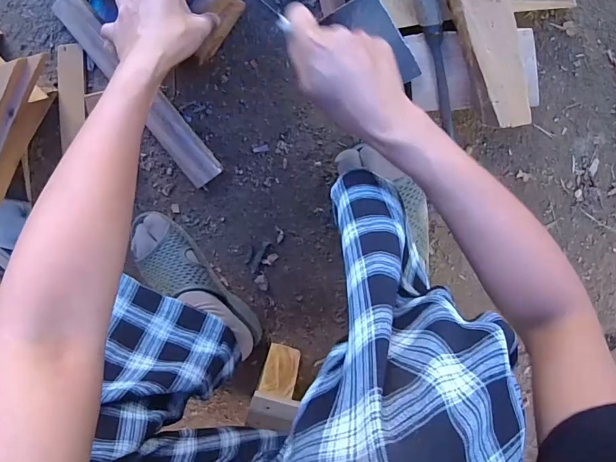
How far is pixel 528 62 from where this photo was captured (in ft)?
1.227

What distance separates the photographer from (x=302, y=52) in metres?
0.321

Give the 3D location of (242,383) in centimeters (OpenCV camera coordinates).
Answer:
(-10.1, 24.9, 64.6)

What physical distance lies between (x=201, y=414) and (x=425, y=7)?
710mm

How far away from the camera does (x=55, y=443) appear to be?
143 millimetres

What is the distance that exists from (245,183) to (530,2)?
0.401 meters

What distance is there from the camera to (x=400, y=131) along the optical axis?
1.010 feet

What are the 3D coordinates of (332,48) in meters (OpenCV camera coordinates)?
(0.023, -0.145, 0.311)

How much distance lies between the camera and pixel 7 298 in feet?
0.557

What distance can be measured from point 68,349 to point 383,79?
297 millimetres

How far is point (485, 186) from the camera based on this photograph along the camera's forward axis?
298 millimetres

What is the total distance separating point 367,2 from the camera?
14.56 inches

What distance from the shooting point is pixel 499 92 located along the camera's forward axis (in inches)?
13.75

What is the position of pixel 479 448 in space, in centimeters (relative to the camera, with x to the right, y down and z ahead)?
(6.9, 8.1, 13.5)

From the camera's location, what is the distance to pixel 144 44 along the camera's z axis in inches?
10.91

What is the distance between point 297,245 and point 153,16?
1.082ft
